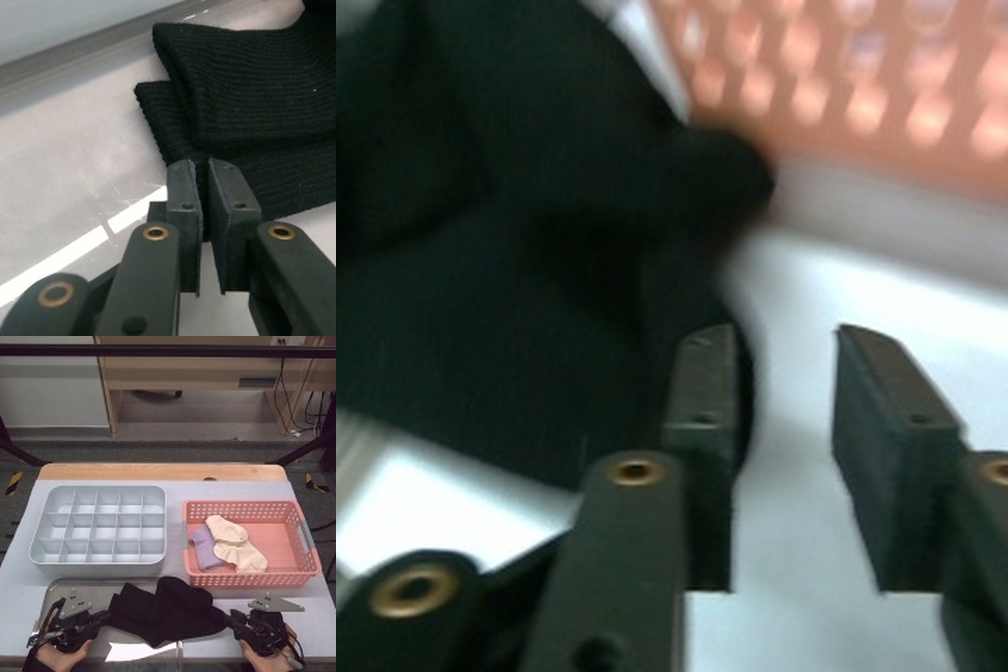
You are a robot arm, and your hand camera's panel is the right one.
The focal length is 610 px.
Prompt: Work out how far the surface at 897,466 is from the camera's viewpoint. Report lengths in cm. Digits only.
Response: 7.0

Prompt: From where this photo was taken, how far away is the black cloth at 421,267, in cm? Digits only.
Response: 17.6

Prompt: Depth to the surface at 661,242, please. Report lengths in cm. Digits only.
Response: 14.6

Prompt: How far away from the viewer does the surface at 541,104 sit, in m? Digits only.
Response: 0.158

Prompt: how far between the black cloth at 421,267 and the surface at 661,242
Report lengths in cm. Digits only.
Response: 7.4

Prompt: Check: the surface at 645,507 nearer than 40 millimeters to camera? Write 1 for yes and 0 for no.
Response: 0

